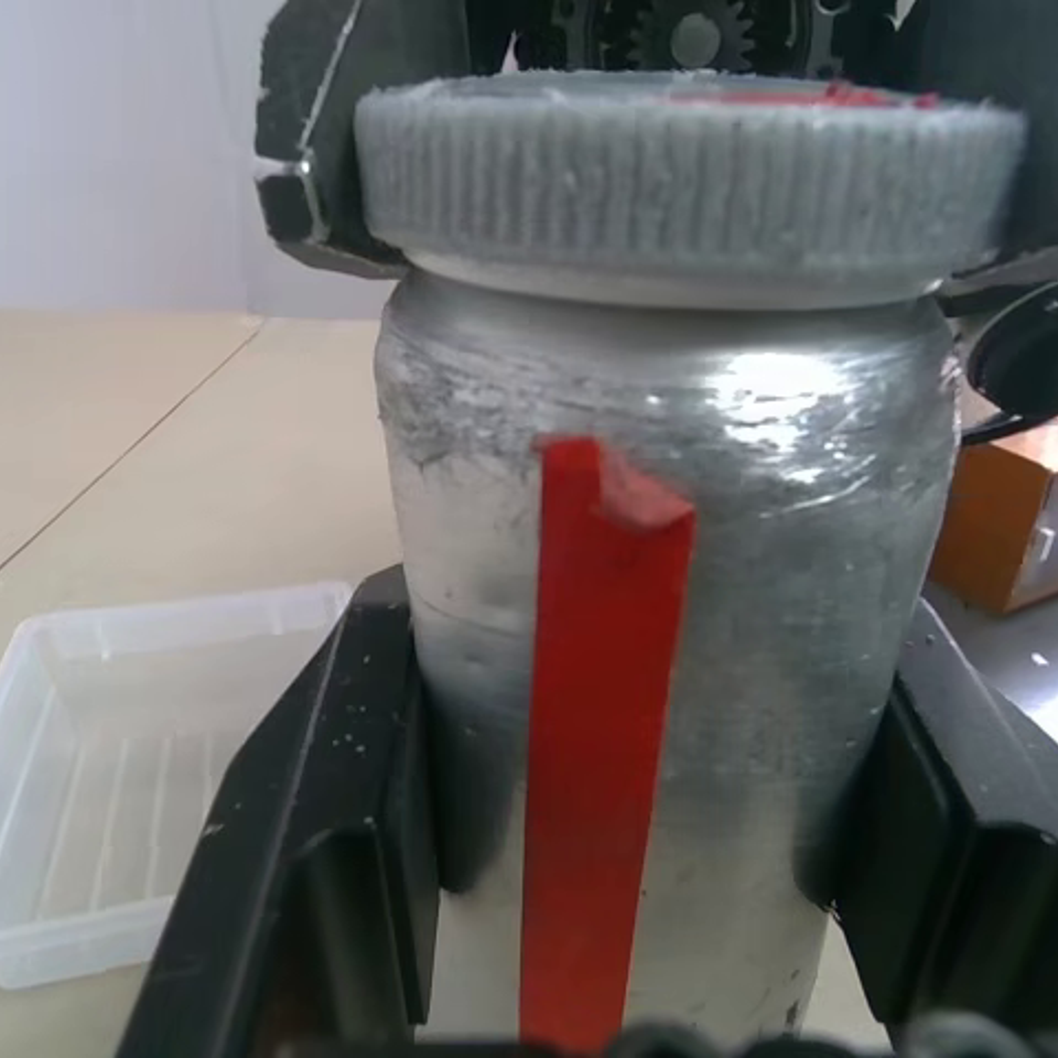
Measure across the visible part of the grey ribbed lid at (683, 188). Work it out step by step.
Physical size ≈ 4.3 cm
Edges: (364, 188), (1008, 188)
Size in pixels = 1008 − 364 = 644 px
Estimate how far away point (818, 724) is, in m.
0.063
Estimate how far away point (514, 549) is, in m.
0.059
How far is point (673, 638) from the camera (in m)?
0.056
